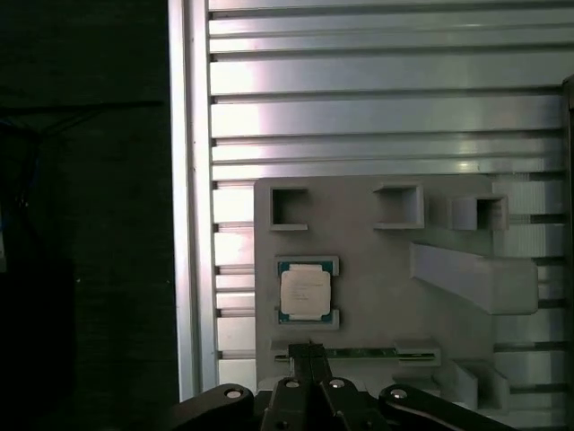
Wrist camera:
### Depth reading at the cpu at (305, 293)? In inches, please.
12.2

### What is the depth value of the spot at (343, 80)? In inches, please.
13.0

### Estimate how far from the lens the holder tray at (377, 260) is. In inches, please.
12.8

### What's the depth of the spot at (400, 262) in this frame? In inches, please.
12.8

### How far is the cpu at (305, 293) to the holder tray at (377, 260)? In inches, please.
2.9

